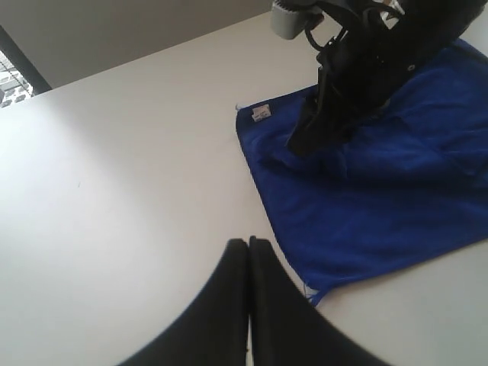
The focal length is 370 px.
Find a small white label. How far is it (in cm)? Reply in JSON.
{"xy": [261, 113], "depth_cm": 52.3}
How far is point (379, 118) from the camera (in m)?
0.458
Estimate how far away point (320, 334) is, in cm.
6.8
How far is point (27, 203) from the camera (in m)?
0.542
